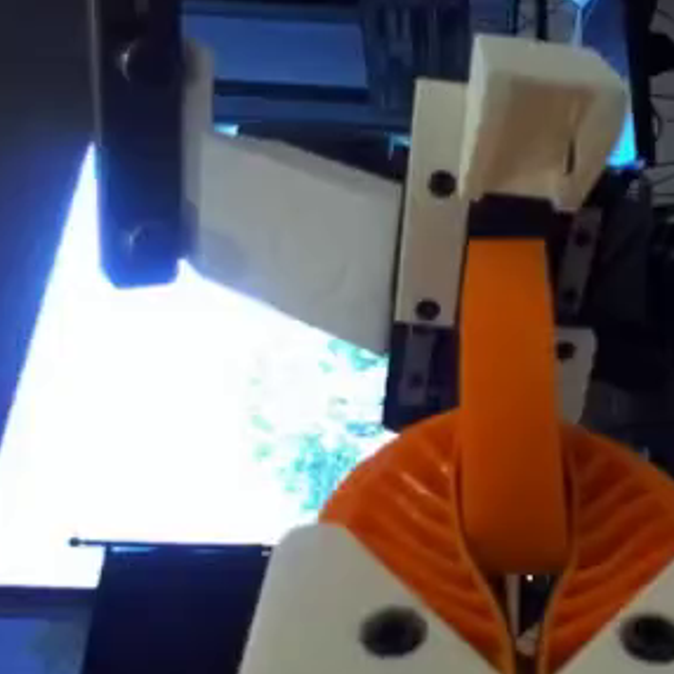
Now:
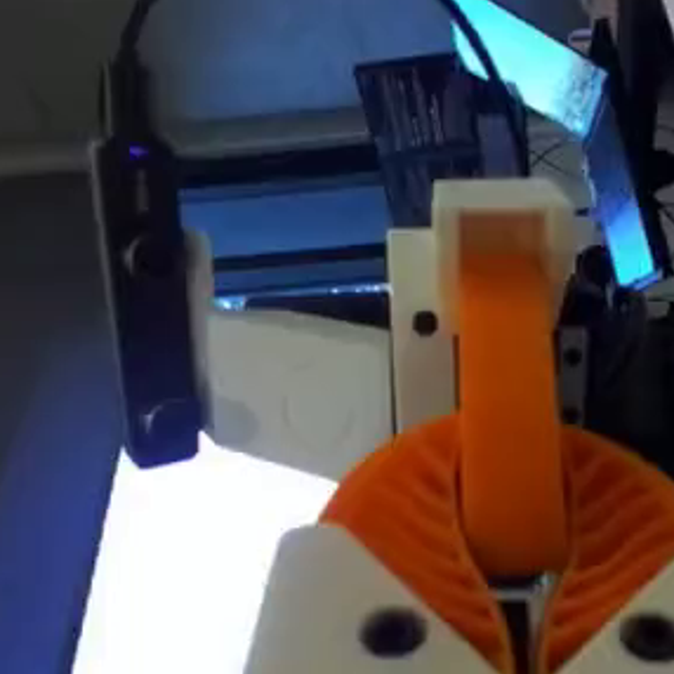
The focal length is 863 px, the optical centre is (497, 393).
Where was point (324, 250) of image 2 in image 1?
[288, 86]
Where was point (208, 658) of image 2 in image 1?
[130, 486]
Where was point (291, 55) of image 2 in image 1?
out of view
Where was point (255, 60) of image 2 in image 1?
out of view
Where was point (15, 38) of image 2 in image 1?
out of view
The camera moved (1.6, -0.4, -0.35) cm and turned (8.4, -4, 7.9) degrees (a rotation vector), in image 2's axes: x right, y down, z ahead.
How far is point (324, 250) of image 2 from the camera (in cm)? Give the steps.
In image 1: (288, 86)
Lens distortion: small
Without the rotation = (288, 86) rotated by (-8.4, 4, -7.9) degrees = (328, 251)
Parallax in x = 328 - 324 = 4 px, too small to triangulate
Estimated depth: about 373.5 cm
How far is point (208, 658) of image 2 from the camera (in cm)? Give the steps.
In image 1: (130, 486)
Lens distortion: small
Without the rotation = (130, 486) rotated by (-8.4, 4, -7.9) degrees = (214, 659)
Parallax in x = 214 - 208 = 6 px, too small to triangulate
Estimated depth: about 267.8 cm
